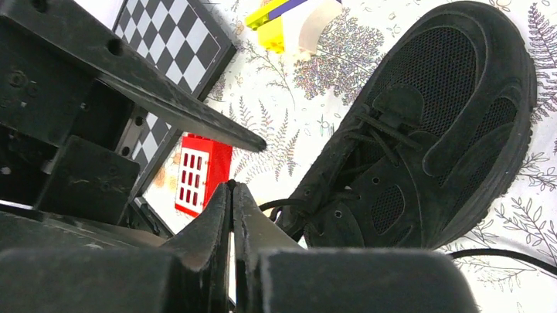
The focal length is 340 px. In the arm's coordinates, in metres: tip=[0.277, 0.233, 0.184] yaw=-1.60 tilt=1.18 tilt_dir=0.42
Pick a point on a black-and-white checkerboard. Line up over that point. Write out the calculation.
Black-and-white checkerboard: at (169, 28)
Spot straight below the gripper: (333, 186)
Gap right in the image ≈ -0.299 m
Gap up in the image ≈ 0.229 m
Image right, in the arm's axes = (cos(yaw), sin(yaw)) = (cos(-1.60), sin(-1.60)) = (-0.029, -1.000)
Image up, in the arm's axes = (-sin(yaw), cos(yaw)) = (1.000, -0.029)
Move = gap right × image right + gap up × image up = -0.299 × (-0.029, -1.000) + 0.229 × (1.000, -0.029) = (0.238, 0.292) m
Target = tip + move = (0.277, 0.233) + (0.238, 0.292) = (0.515, 0.525) m
Distance to move = √(0.238² + 0.292²) = 0.377 m
Lined up to begin with (within 0.02 m)? 0.377 ≥ 0.02, so no
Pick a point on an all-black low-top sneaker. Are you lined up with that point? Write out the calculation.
All-black low-top sneaker: at (416, 163)
Spot straight below the gripper: (333, 186)
Gap right in the image ≈ 0.041 m
Gap up in the image ≈ 0.014 m
Image right, in the arm's axes = (cos(yaw), sin(yaw)) = (cos(-1.60), sin(-1.60)) = (-0.029, -1.000)
Image up, in the arm's axes = (-sin(yaw), cos(yaw)) = (1.000, -0.029)
Move = gap right × image right + gap up × image up = 0.041 × (-0.029, -1.000) + 0.014 × (1.000, -0.029) = (0.013, -0.041) m
Target = tip + move = (0.277, 0.233) + (0.013, -0.041) = (0.290, 0.192) m
Distance to move = √(0.013² + (-0.041)²) = 0.043 m
Lined up (within 0.02 m)? 0.043 ≥ 0.02, so no
